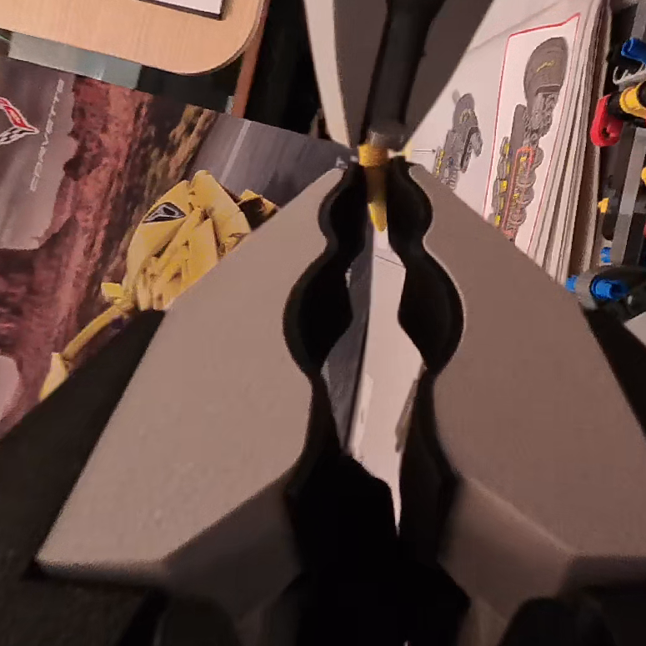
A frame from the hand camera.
The spot at <608, 323> sits 9.2 cm from the camera.
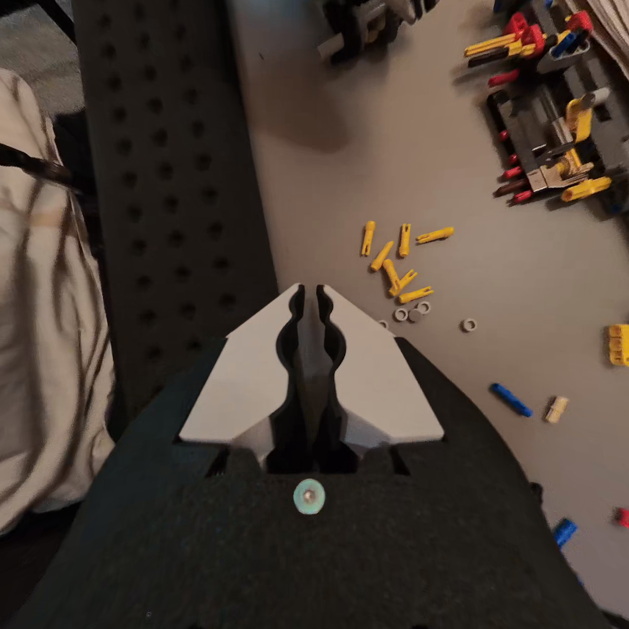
The spot at <295, 378> sits 16.5 cm from the camera.
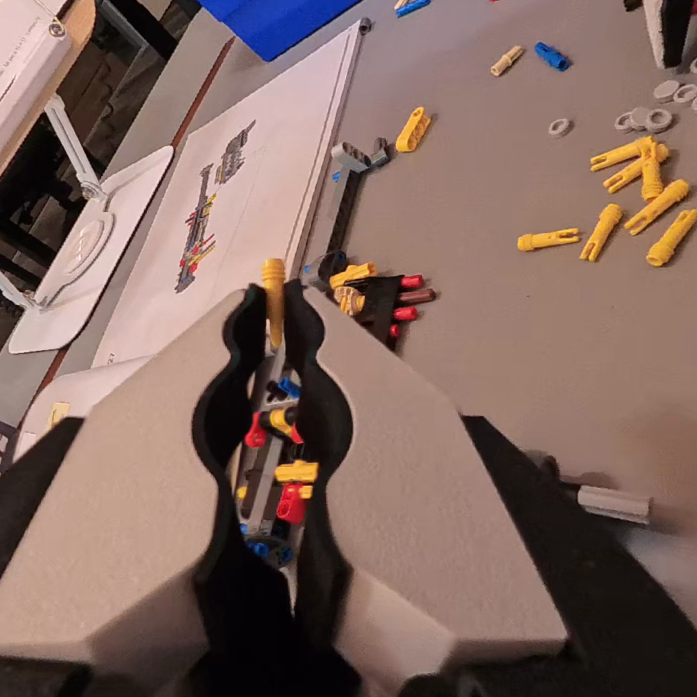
The spot at <466, 143> sits 29.4 cm from the camera.
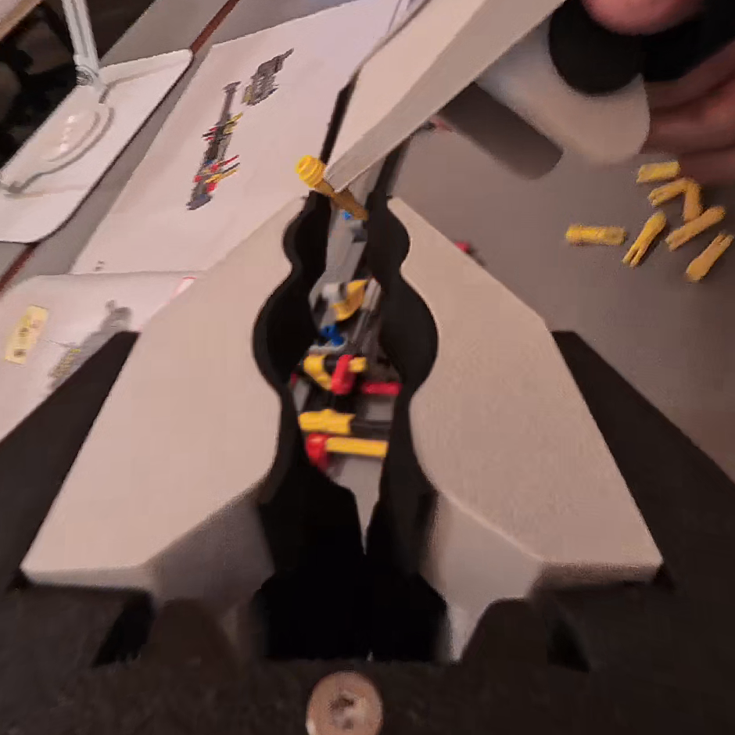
The spot at <147, 406> sits 8.4 cm from the camera.
